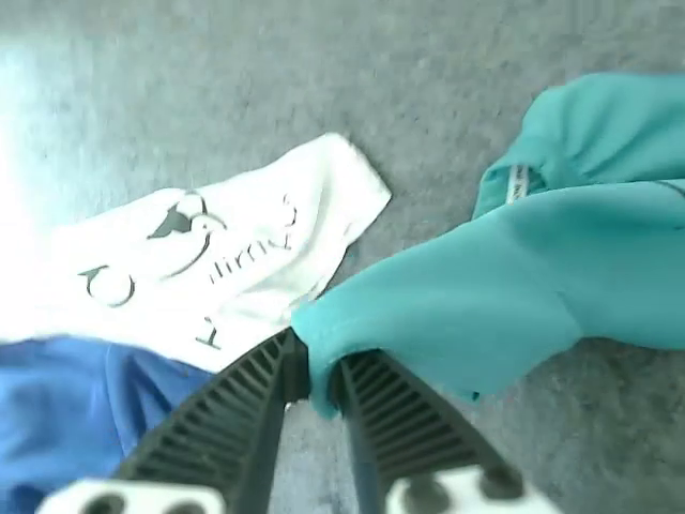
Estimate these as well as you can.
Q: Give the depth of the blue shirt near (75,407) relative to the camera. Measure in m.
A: Roughly 0.258 m from the viewpoint.
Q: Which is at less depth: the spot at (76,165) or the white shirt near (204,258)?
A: Should be the white shirt near (204,258).
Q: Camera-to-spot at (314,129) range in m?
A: About 0.330 m.
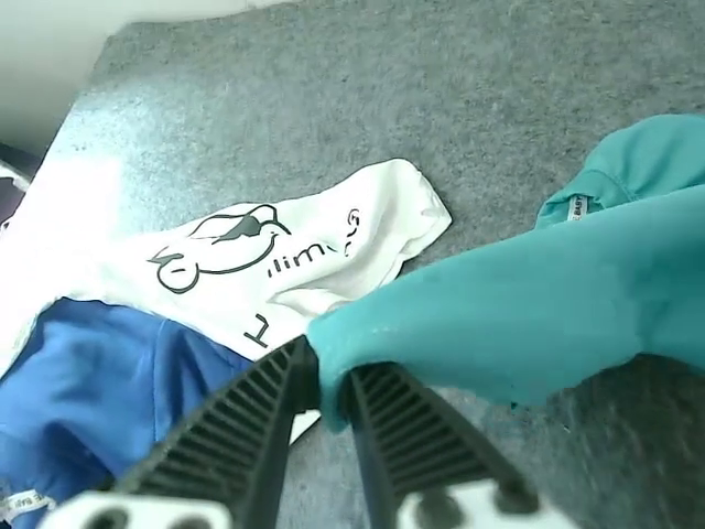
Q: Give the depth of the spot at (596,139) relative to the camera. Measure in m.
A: Roughly 0.321 m from the viewpoint.
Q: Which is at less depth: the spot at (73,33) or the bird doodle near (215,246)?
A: Should be the bird doodle near (215,246).
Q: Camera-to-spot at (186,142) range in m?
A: About 0.446 m.
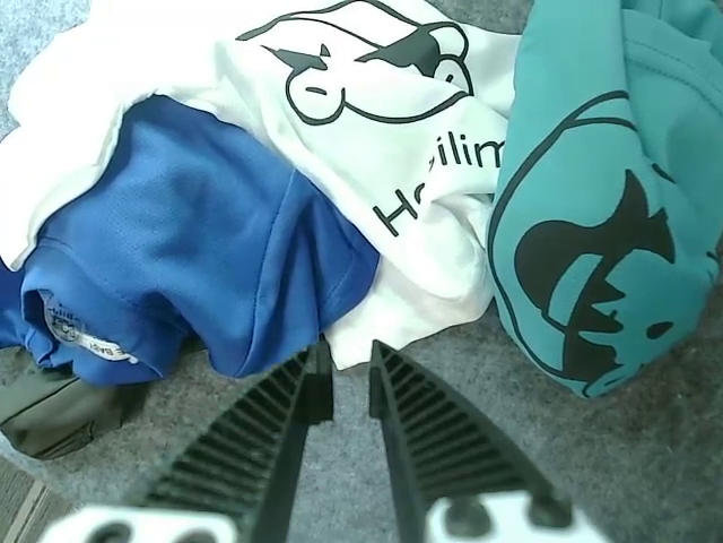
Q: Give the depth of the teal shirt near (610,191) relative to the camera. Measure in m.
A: Roughly 0.173 m from the viewpoint.
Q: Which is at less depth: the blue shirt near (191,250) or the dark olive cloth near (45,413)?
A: Should be the blue shirt.
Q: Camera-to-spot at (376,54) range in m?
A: About 0.239 m.
